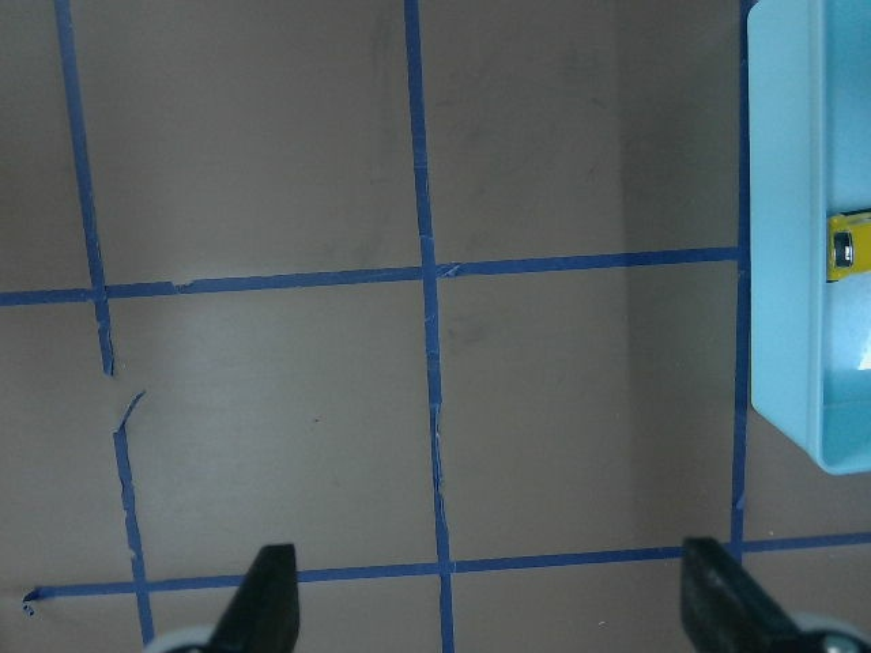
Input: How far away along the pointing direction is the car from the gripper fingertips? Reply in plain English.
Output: It's 292 millimetres.
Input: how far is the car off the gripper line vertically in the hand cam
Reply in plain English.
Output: It's 87 millimetres up.
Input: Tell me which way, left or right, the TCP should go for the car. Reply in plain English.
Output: Confirmed: right.
